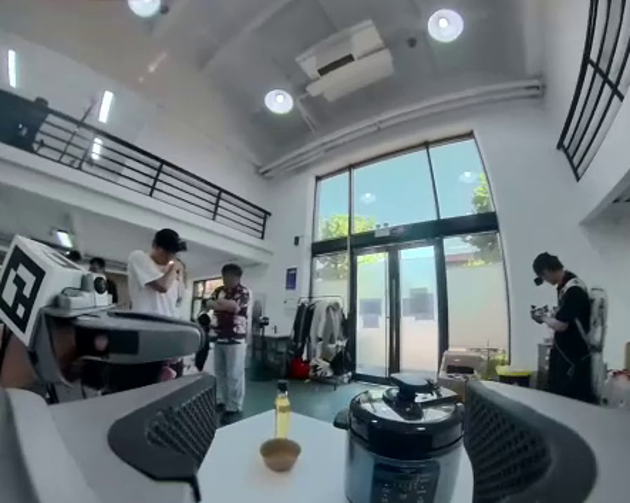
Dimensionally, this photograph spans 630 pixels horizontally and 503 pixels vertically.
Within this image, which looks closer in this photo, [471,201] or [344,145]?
[471,201]

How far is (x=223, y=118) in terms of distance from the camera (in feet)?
18.884

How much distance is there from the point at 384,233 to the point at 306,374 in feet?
12.516

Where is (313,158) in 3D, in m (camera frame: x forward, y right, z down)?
(6.240, -0.064, -2.787)

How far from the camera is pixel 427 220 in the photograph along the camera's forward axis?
424.1cm

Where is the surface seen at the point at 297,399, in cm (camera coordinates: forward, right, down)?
(330.0, -34.4, 264.5)

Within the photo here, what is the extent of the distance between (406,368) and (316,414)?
85.79 inches

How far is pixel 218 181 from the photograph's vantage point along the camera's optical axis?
233.98 inches

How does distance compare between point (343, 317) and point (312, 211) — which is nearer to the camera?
point (343, 317)

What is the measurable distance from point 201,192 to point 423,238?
5.735 m

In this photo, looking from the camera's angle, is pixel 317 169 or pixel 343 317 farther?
pixel 317 169

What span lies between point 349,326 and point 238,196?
4909 mm

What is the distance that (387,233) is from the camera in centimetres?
481.2

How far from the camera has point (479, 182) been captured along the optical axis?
367.2 centimetres

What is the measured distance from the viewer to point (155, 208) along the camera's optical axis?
14.074 feet

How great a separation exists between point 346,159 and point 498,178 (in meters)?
3.839

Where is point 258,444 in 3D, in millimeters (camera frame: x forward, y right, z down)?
(673, -254, 788)

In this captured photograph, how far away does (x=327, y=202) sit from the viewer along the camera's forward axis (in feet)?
20.792

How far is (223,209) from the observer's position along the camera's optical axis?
5.909 m

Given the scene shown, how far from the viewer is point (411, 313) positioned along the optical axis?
13.329 feet

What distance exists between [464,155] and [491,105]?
1.420 m
